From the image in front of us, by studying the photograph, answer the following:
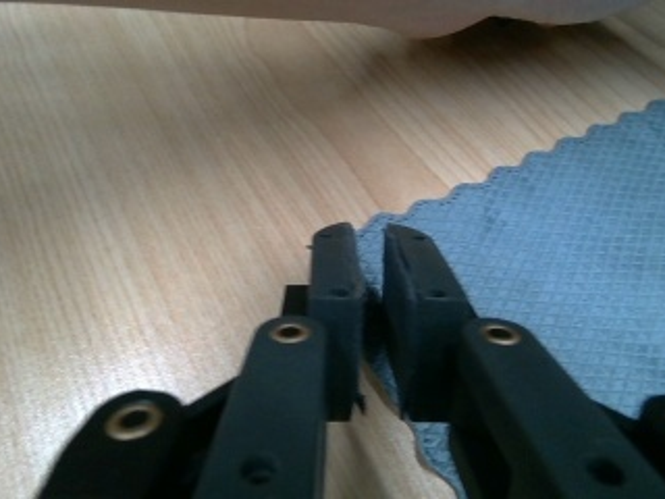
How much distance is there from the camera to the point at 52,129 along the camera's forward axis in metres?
0.135

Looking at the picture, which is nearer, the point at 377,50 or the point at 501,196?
the point at 501,196

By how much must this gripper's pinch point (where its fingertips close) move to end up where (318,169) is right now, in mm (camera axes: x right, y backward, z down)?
(-12, -20, -30)

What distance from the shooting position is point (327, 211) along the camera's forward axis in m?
0.126

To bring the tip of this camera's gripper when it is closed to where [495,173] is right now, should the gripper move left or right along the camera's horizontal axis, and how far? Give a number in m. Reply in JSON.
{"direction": "right", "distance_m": 0.041}

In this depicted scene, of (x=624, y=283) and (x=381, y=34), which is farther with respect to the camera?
(x=381, y=34)

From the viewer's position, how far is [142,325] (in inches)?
4.23

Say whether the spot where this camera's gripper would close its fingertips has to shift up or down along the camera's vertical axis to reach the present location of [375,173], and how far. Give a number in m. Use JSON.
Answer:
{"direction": "up", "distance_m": 0.029}

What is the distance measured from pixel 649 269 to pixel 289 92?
11.8 cm

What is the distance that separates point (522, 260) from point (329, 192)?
0.183 ft

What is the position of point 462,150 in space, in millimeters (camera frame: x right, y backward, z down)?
(40, -139, -30)

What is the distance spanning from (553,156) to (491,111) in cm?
2.5

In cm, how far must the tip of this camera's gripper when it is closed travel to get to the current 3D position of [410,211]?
2.6

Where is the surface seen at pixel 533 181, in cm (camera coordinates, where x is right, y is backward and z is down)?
(6.0, -13.4, -2.0)

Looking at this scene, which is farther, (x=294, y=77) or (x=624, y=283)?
(x=294, y=77)

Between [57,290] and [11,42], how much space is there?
0.101m

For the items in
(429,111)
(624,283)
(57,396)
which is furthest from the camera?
(429,111)

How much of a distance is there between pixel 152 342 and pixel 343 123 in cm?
8.5

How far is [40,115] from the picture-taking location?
138mm

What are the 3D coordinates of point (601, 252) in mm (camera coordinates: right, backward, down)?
(74, -124, 1)

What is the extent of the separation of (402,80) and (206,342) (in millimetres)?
107

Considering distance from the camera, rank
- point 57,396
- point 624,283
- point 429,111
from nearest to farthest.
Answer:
point 57,396 < point 624,283 < point 429,111

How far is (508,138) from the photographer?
14.3 centimetres

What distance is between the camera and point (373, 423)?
3.91 inches

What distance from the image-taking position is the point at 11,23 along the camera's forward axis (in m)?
0.158

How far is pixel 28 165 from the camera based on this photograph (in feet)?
0.422

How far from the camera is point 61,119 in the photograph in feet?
0.451
